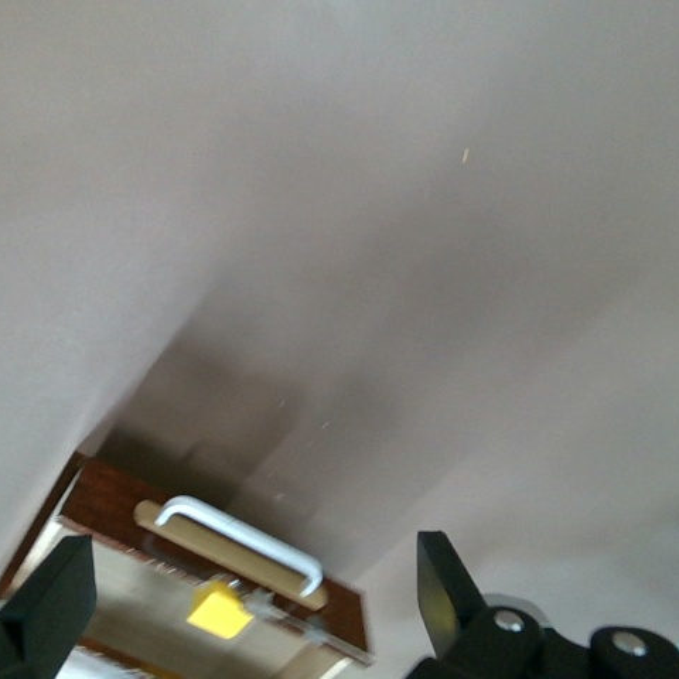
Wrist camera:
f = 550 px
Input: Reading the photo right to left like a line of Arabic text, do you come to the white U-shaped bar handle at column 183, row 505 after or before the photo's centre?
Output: after
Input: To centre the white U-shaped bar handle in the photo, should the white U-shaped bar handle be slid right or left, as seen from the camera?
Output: right
